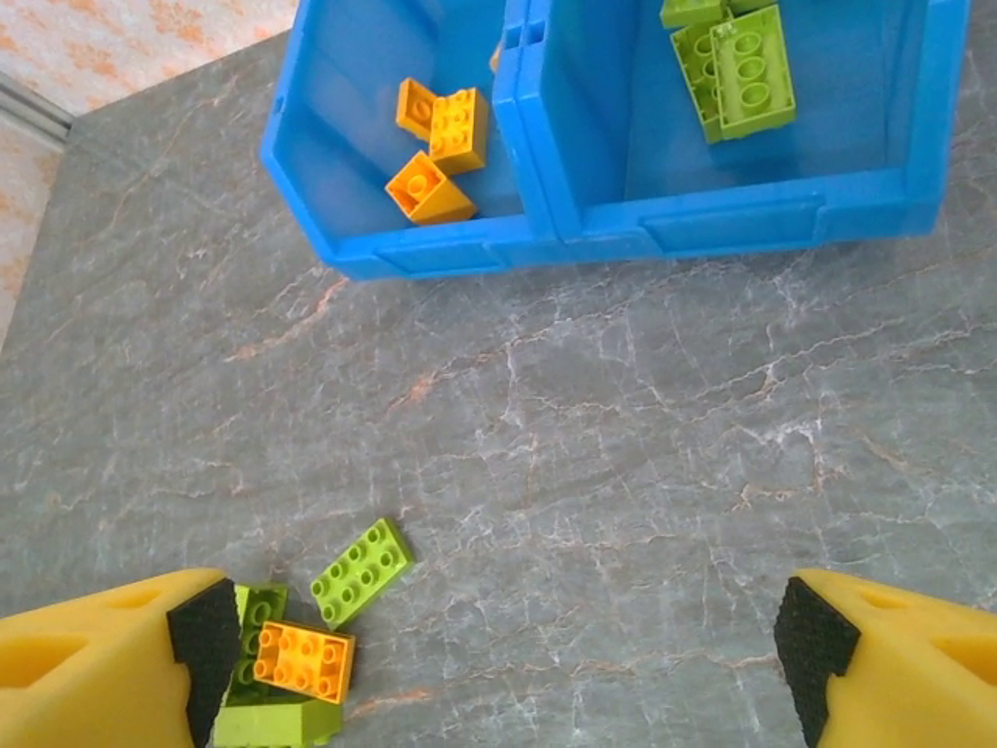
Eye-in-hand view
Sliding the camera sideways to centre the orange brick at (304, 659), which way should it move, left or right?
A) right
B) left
B
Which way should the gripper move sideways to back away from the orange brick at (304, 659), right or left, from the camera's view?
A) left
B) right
B
